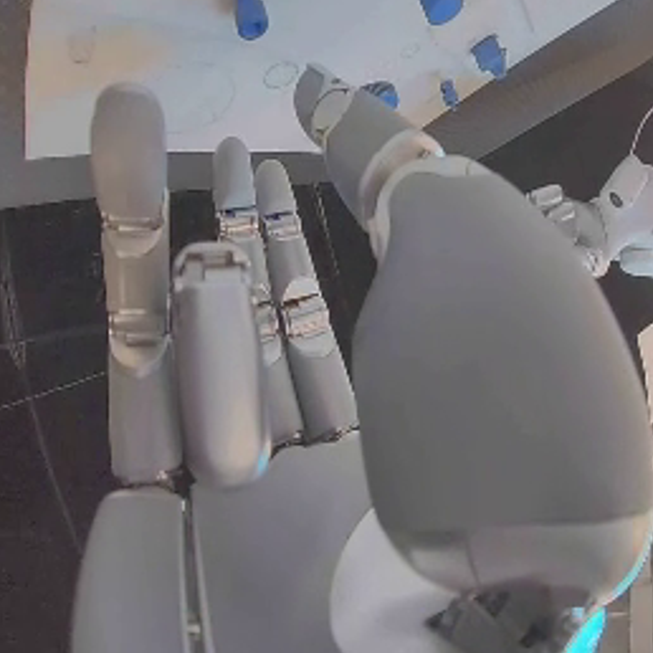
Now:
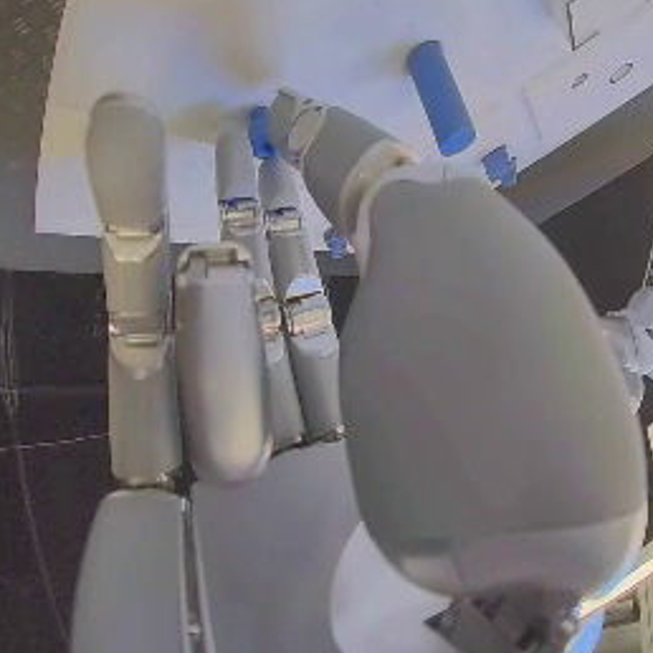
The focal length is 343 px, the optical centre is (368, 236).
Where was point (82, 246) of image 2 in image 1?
[75, 169]
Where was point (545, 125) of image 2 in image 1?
[536, 14]
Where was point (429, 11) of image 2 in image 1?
out of view
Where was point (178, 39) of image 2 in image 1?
out of view
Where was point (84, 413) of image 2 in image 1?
[91, 353]
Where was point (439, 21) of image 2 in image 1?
out of view
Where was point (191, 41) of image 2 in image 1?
out of view
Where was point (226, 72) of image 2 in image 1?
out of view
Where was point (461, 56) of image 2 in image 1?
out of view
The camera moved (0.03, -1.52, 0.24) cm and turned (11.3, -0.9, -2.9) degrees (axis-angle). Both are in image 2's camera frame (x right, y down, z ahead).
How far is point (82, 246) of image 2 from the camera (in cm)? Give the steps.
In image 1: (75, 169)
Lens distortion: too large to triangulate
Estimated depth ≈ 18.1 cm
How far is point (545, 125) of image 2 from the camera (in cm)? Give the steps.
In image 1: (536, 14)
Lens distortion: too large to triangulate
Estimated depth ≈ 26.6 cm
